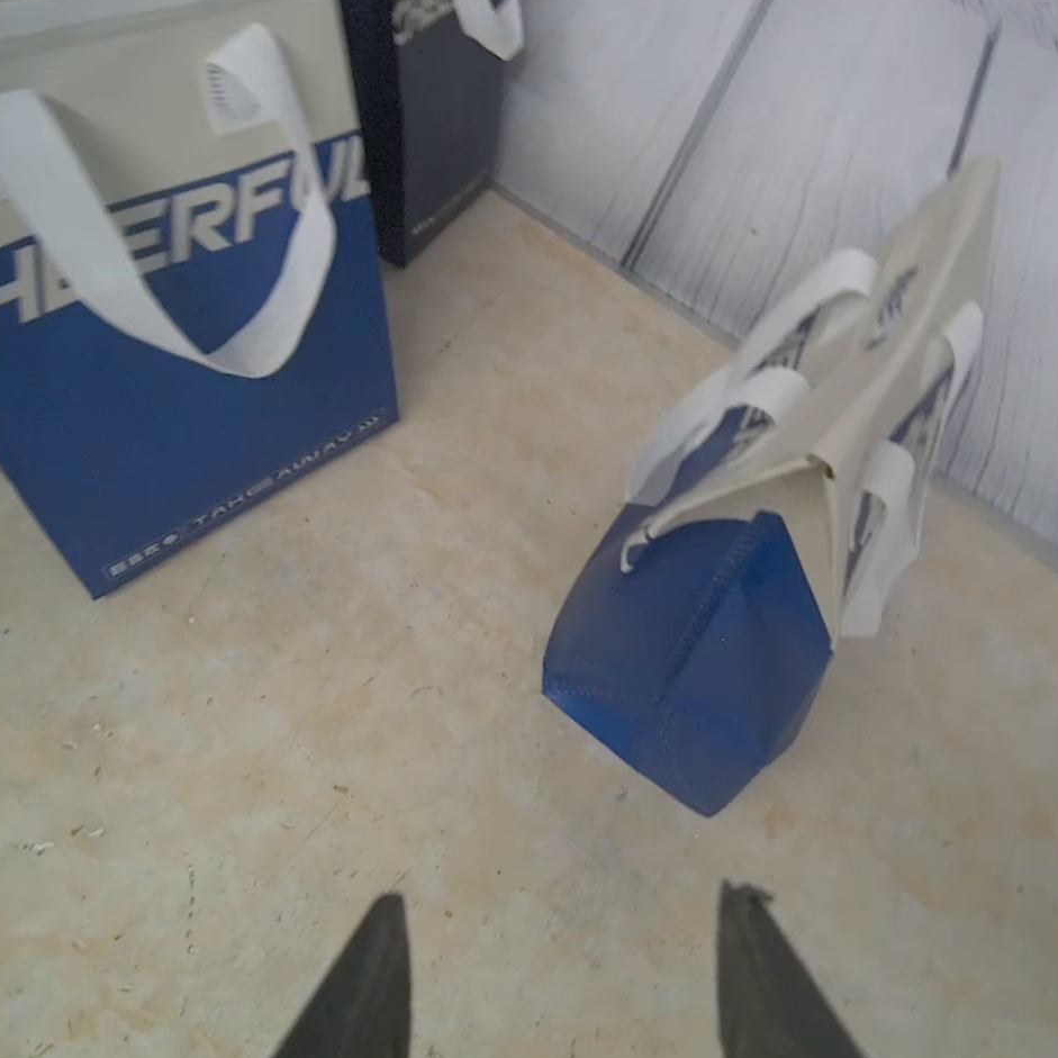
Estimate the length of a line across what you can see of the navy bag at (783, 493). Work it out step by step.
Actual size: about 29.0 cm
Opposite edges: (641, 772), (941, 187)
Size in the image = sqrt((941 - 641)^2 + (772 - 187)^2) = 657 px
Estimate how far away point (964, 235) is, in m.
0.27
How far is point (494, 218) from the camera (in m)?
0.59
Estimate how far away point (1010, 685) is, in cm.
47.2
